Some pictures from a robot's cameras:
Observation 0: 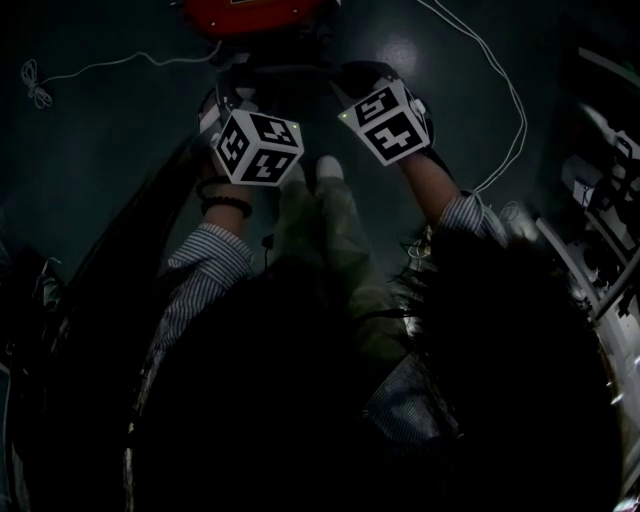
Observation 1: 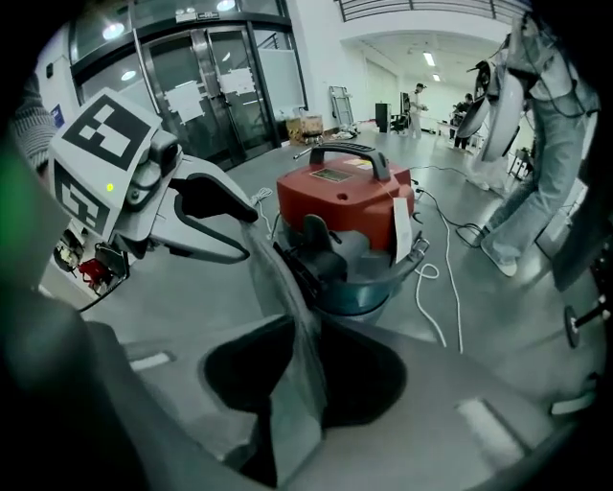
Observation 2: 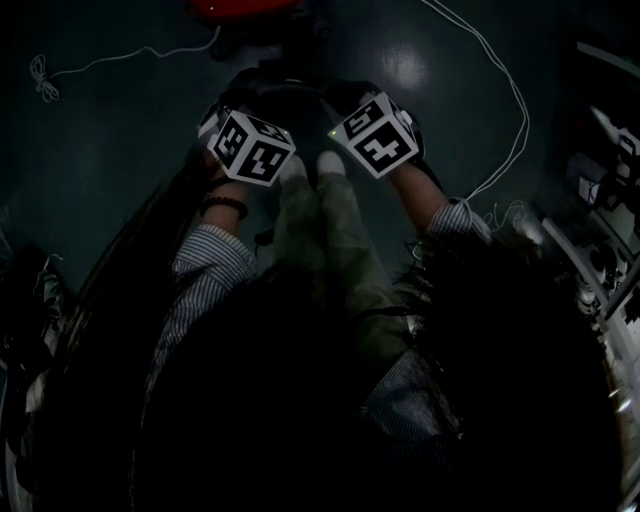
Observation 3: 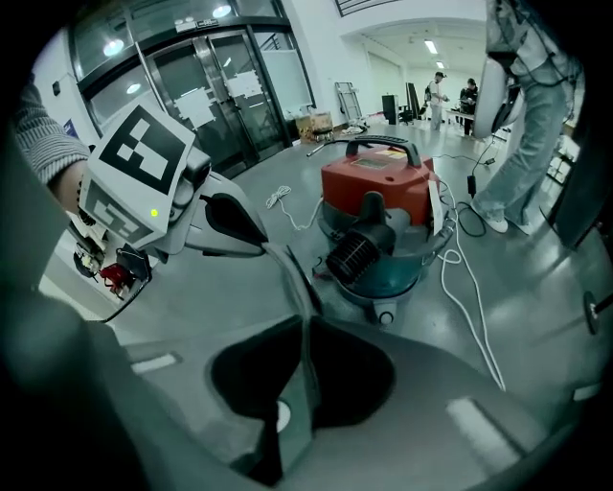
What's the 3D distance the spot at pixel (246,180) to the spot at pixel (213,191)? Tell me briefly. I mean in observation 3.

roughly 193.6 cm

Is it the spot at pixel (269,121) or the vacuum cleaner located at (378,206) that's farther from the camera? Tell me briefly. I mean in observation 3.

The more distant is the spot at pixel (269,121).

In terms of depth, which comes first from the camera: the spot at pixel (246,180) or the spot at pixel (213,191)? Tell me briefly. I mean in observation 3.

Going with the spot at pixel (213,191).

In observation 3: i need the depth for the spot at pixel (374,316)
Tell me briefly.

Its depth is about 39.0 cm.

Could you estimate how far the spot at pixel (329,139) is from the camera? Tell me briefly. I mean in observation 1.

223.7 cm, roughly.

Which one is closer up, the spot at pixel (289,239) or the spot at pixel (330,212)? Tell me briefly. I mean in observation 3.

Closer: the spot at pixel (330,212)

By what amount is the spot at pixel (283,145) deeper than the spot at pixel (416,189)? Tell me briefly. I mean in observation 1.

Roughly 159.2 cm farther from the camera.

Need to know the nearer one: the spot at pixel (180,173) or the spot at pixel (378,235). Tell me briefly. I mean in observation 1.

the spot at pixel (180,173)

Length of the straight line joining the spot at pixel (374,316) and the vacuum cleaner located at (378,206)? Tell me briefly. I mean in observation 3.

roughly 36.7 cm

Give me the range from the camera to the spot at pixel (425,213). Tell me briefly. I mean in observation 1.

Estimated at 72.3 cm.

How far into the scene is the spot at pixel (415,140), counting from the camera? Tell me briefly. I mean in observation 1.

I'd estimate 217.9 cm.

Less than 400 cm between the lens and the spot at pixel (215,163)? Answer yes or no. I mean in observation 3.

yes

